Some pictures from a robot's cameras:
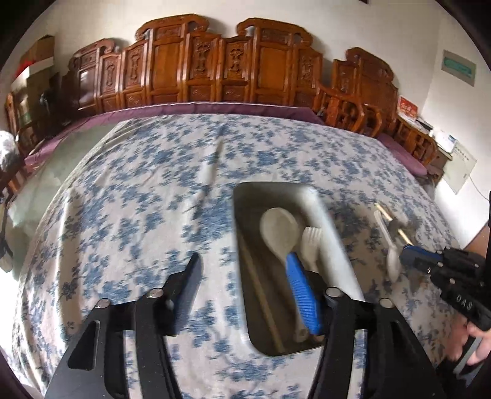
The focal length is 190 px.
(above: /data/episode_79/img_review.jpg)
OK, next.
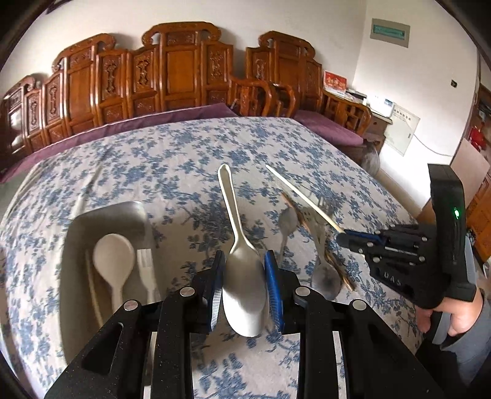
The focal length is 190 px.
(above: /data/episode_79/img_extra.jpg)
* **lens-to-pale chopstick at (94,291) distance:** 6.4 inches
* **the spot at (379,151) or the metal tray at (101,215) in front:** the metal tray at (101,215)
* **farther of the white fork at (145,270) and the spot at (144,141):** the spot at (144,141)
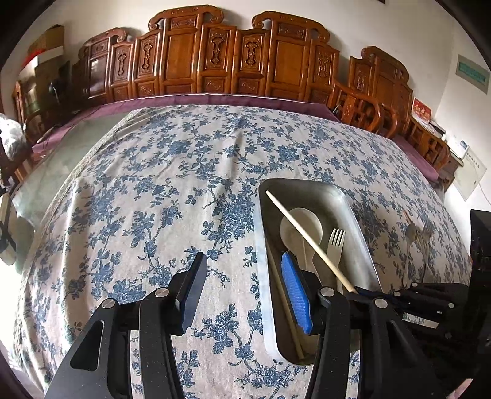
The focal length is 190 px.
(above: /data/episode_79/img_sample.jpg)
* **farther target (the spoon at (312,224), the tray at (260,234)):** the spoon
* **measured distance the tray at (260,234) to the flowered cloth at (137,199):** 8.0 inches
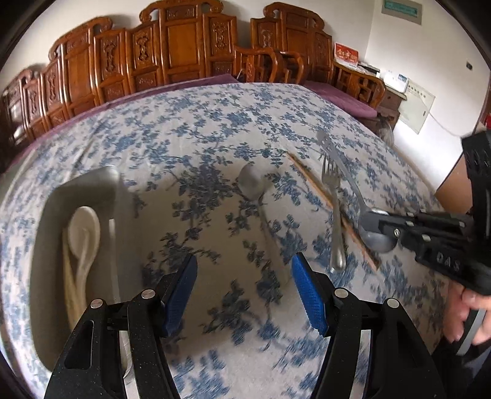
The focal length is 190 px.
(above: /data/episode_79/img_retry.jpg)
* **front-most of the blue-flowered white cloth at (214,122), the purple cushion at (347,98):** the blue-flowered white cloth
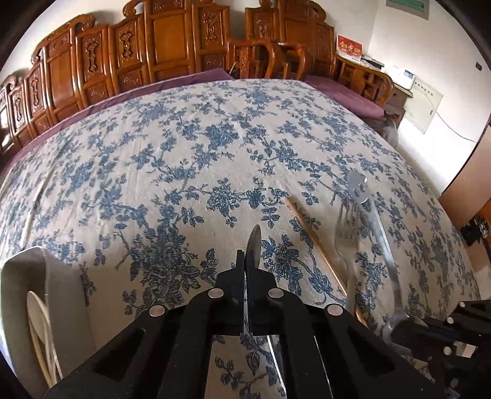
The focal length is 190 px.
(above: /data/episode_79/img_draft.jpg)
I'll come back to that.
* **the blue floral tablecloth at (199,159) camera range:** 8.8 inches
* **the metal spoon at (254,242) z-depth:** 5.6 inches
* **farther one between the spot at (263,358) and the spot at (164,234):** the spot at (164,234)
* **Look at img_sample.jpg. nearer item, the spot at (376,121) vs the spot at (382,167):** the spot at (382,167)
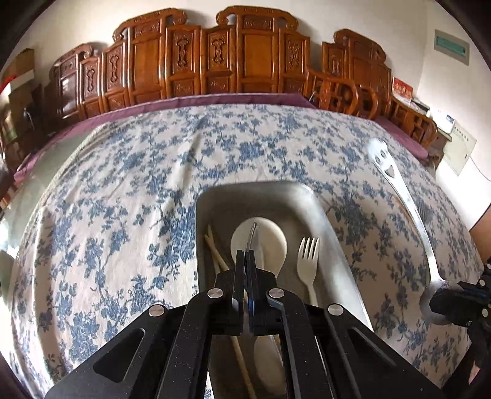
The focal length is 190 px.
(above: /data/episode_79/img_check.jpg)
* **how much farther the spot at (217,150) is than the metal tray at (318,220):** 6.0 inches
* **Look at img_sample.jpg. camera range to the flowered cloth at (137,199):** 10.3 inches
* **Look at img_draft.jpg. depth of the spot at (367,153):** 10.7 inches
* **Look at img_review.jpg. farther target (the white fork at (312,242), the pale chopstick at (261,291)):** the white fork
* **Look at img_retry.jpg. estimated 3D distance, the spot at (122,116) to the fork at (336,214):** 20.3 inches
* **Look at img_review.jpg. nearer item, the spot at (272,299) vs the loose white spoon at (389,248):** the spot at (272,299)
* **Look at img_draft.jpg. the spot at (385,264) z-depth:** 6.1 inches
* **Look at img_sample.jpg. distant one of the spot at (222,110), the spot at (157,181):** the spot at (222,110)
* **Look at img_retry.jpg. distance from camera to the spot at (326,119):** 15.7 inches
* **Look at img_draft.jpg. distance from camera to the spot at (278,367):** 4.1 inches
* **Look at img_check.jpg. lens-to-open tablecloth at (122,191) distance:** 10.2 inches
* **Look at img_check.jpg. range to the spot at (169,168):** 11.7 inches
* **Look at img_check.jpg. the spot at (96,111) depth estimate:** 35.0 inches
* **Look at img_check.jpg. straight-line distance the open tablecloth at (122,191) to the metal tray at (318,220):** 11.3 inches
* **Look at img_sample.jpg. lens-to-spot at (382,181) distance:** 14.6 inches
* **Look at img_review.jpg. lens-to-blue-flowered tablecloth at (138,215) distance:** 10.3 inches
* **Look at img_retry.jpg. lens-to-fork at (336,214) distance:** 8.3 inches
